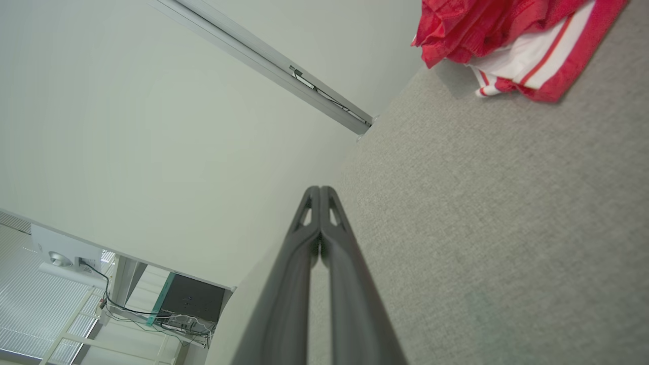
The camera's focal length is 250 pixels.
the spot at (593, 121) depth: 13cm
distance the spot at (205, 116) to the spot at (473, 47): 66cm
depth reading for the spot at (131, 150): 74cm
